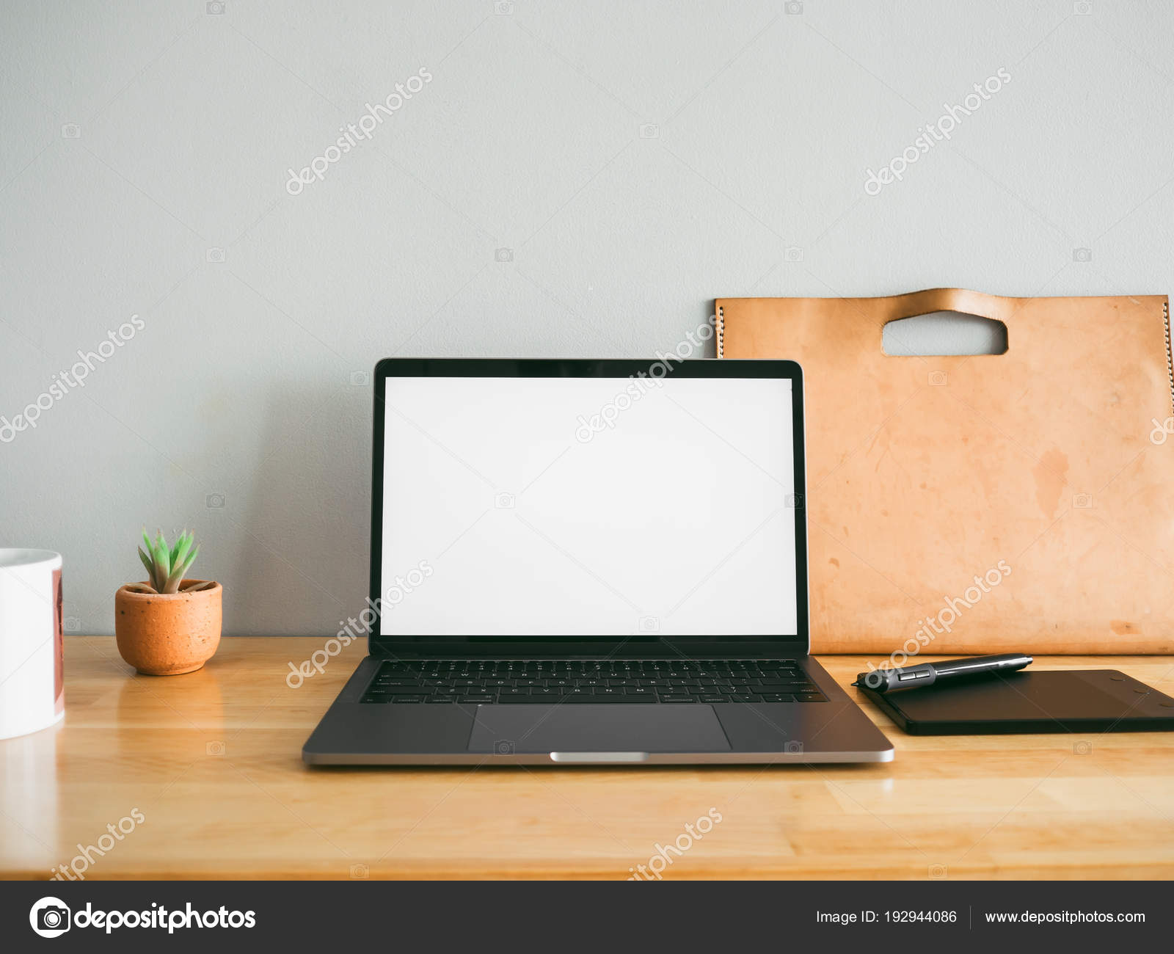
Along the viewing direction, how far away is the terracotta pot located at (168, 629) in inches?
26.8 inches.

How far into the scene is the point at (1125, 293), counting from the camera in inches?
30.6 inches.

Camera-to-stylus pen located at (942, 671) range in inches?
26.1 inches.

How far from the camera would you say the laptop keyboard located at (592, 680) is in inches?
25.5 inches.

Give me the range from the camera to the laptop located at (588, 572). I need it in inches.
27.8 inches.

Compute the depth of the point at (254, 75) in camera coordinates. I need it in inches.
30.1 inches.

